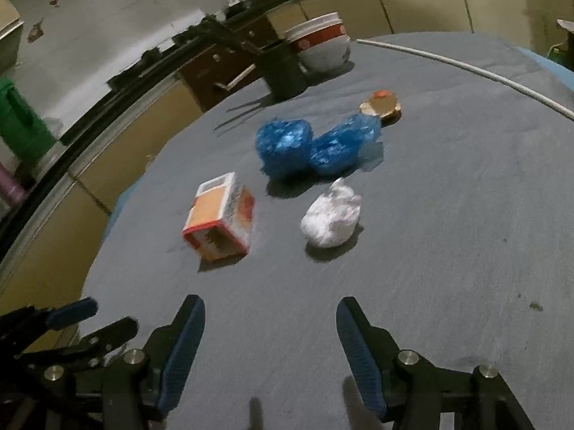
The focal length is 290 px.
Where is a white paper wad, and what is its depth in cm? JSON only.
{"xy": [331, 216], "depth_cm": 21.2}
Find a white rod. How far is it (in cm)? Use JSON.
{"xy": [472, 69], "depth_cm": 28.9}
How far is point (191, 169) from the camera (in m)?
0.468
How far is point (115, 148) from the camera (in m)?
0.640
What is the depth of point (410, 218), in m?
0.210
